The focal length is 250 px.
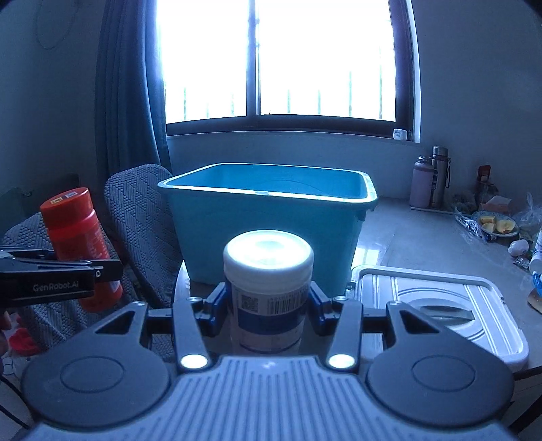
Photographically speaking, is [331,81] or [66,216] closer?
[66,216]

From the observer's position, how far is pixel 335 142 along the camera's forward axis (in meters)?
0.96

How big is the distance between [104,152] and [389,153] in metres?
1.34

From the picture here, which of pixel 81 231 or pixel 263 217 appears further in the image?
pixel 263 217

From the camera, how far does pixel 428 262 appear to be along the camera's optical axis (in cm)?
47.8

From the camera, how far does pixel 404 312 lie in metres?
0.08

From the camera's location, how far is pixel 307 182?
0.49 m

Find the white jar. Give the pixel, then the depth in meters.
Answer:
(268, 288), 0.095 meters

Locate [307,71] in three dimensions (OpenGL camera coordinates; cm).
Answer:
(17.4, 73.8, -102.8)

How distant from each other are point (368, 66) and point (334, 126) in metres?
0.36

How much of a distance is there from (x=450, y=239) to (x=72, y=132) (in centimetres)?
204.4

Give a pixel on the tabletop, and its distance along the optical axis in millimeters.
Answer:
[407, 231], 643 millimeters

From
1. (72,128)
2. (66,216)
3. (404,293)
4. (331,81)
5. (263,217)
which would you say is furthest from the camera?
(72,128)

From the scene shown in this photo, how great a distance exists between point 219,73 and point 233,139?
0.42 metres

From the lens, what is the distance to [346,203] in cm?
27.1

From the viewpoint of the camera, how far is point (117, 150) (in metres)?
1.02

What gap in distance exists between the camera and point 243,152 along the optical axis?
1082mm

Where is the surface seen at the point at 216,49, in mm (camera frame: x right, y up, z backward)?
(-282, 930, -1061)

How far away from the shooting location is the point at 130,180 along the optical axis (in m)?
0.84
